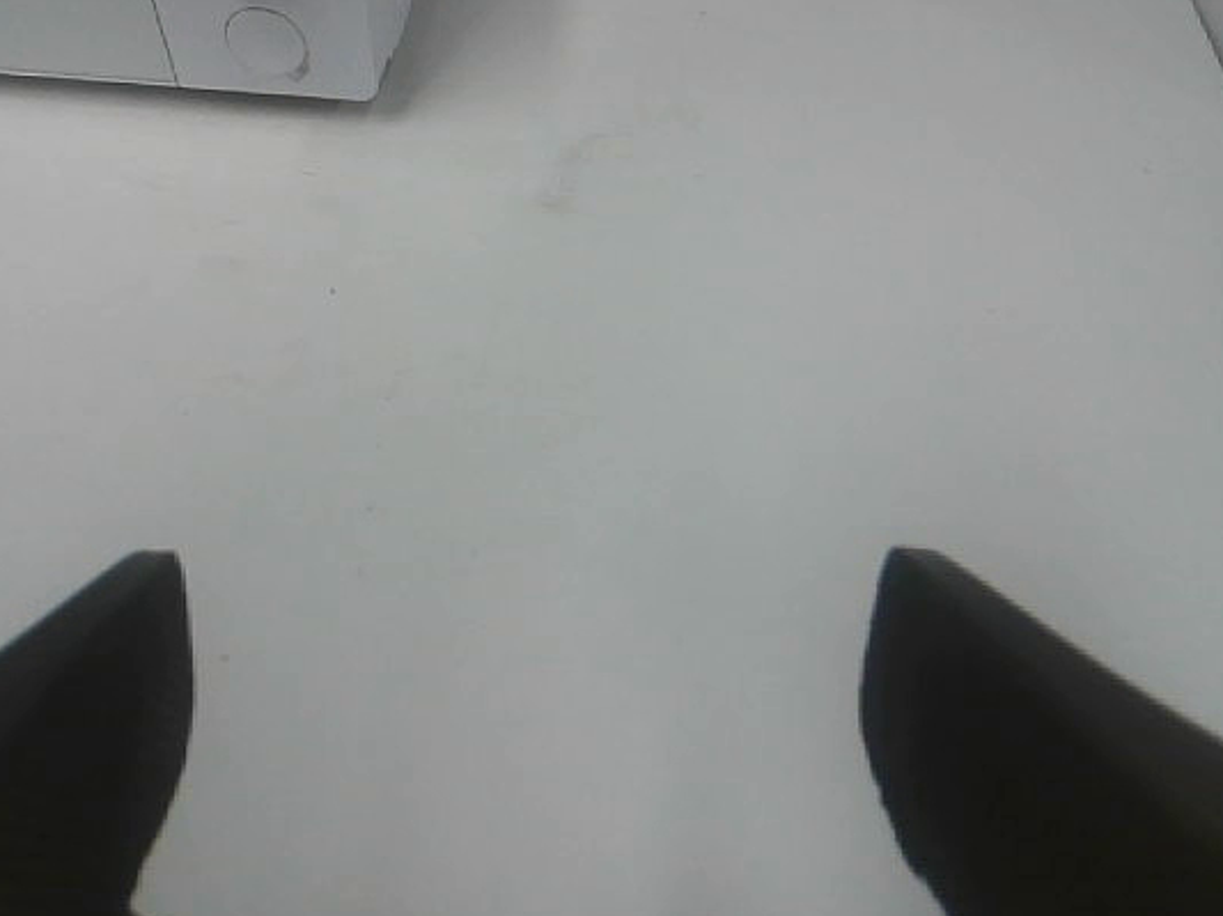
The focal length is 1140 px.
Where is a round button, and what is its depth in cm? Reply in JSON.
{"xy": [271, 47], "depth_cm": 50.1}
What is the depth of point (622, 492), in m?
0.392
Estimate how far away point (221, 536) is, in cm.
38.4
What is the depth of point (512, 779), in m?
0.328
